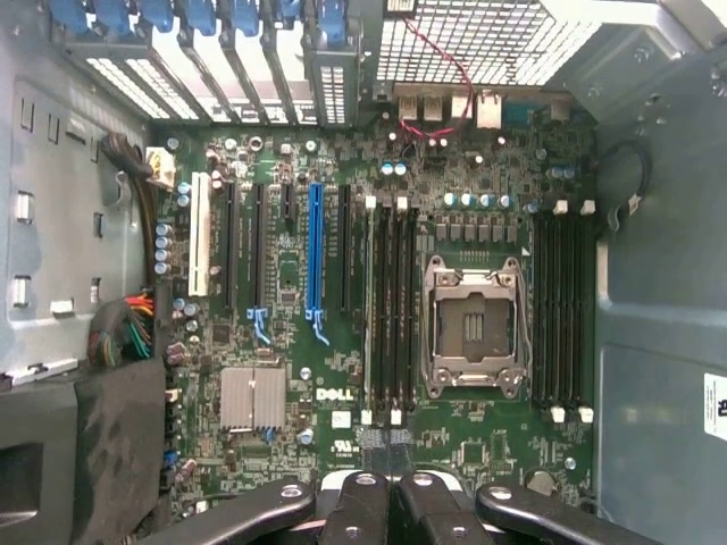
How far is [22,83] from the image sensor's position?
19.9 centimetres

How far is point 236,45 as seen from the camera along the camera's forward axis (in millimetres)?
219

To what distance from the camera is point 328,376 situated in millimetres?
323

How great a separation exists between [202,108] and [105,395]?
18.9cm

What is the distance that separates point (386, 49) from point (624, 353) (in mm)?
246

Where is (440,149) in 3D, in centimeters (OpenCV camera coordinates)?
(5.7, -9.4, 32.6)

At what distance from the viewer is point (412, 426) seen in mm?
324

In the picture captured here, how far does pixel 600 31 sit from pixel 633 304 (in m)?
0.168

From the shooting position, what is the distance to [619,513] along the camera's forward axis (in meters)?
0.298

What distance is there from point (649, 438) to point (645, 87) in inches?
8.05

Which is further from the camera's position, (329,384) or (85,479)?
(329,384)

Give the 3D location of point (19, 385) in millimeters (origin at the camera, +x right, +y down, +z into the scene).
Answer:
(-151, 48, 195)

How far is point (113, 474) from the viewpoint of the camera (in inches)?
9.18

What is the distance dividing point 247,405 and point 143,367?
0.077m

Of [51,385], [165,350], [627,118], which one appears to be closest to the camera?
[51,385]

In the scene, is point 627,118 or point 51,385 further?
point 627,118

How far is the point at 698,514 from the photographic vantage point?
0.231 metres

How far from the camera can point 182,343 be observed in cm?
32.0

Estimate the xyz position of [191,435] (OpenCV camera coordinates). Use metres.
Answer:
(-0.123, 0.113, 0.319)

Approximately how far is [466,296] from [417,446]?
0.115 m

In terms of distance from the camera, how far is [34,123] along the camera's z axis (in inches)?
8.16

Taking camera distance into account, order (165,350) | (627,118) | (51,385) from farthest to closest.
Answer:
(165,350), (627,118), (51,385)

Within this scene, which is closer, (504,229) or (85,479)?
(85,479)
